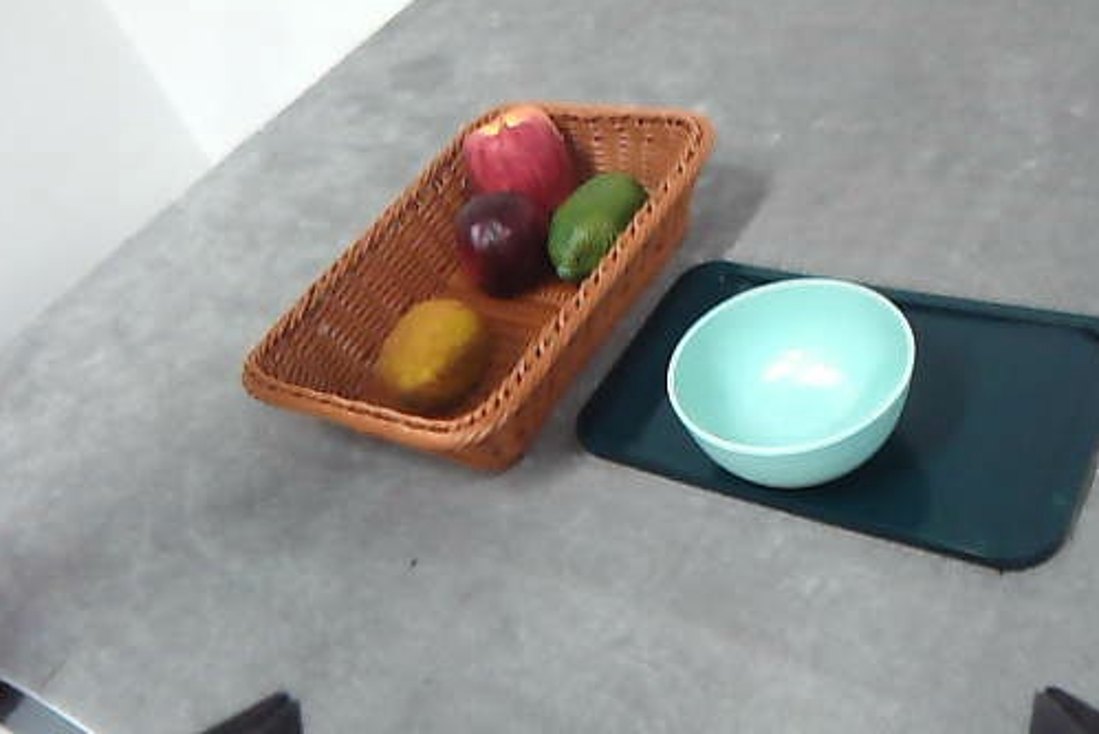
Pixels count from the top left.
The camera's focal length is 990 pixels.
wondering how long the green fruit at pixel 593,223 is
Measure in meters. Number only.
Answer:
0.074
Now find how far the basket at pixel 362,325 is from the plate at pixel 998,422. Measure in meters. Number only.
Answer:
0.390
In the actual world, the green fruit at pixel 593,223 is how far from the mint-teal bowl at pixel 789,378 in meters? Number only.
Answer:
0.160
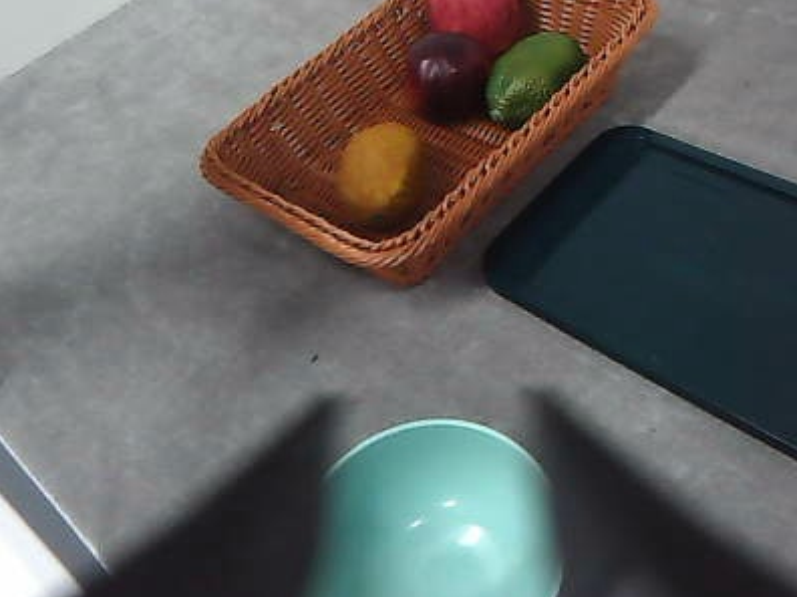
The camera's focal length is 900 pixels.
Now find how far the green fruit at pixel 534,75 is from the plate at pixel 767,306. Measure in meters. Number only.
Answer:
0.205
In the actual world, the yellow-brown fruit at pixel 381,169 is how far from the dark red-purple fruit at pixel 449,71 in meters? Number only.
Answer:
0.099
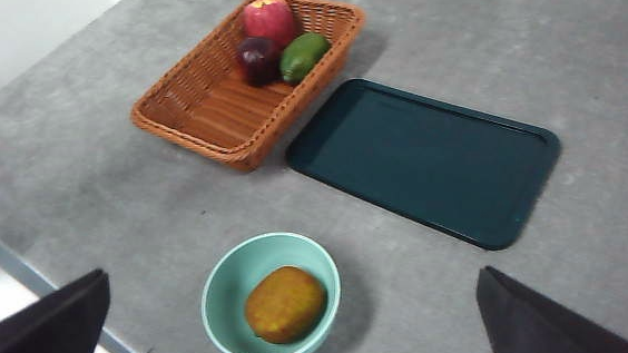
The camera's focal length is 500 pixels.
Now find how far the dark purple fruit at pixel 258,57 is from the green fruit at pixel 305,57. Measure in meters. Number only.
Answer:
0.060
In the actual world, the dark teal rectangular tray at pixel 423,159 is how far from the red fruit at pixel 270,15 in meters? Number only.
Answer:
0.286
